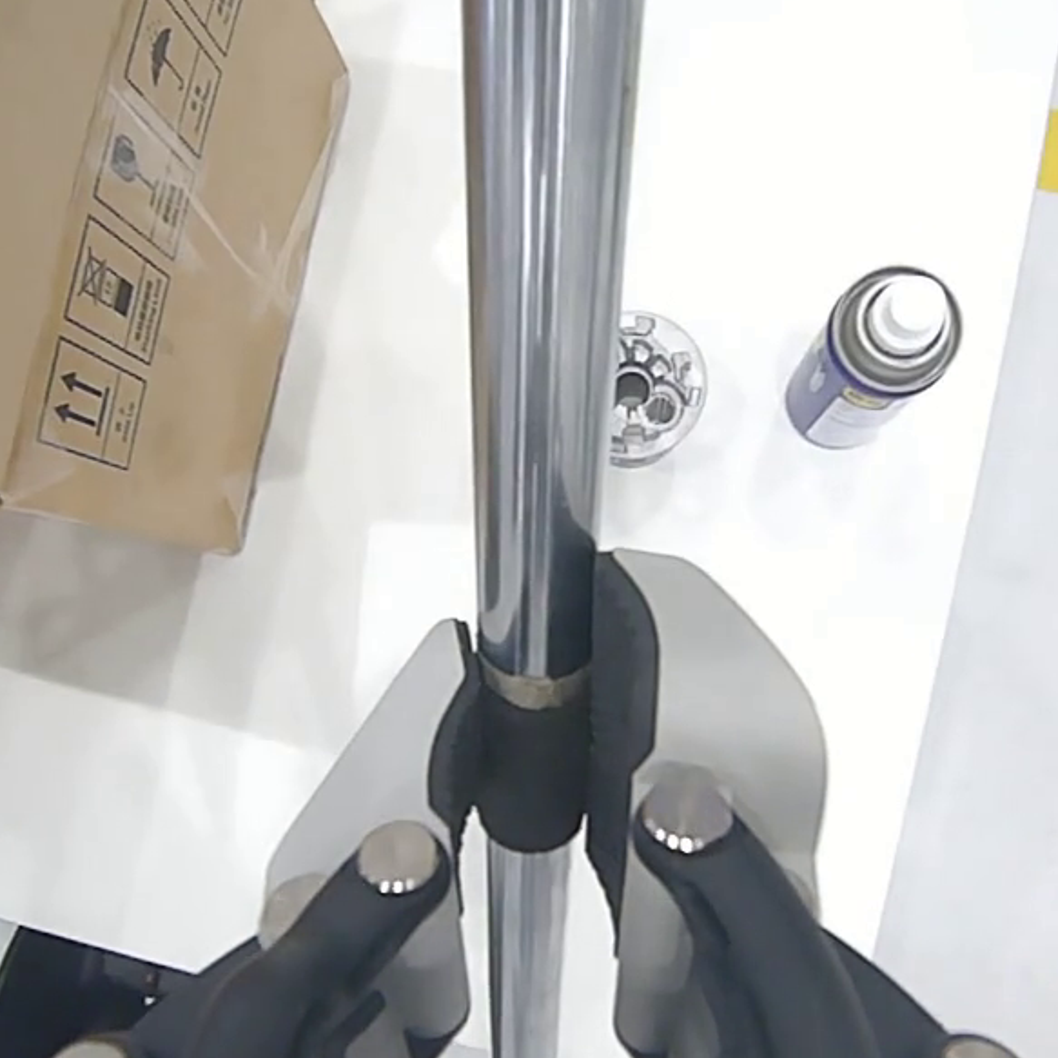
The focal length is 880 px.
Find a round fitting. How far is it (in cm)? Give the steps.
Location: (663, 378)
Edge pixels: (653, 460), (665, 317)
Size in pixels = √((665 − 653)² + (460 − 317)²) = 144 px
True size ≈ 5.7 cm
Depth = focal length × true size ÷ size in pixels = 880 × 5.7 ÷ 144 = 34.8 cm
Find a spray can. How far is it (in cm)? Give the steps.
Location: (890, 338)
Edge pixels: (829, 315), (911, 398)
Size in pixels = √((911 − 829)² + (398 − 315)²) = 117 px
True size ≈ 4.0 cm
Depth = focal length × true size ÷ size in pixels = 880 × 4.0 ÷ 117 = 30.1 cm
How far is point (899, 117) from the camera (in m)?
0.390
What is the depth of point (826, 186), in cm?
39.3
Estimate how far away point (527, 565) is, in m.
0.109
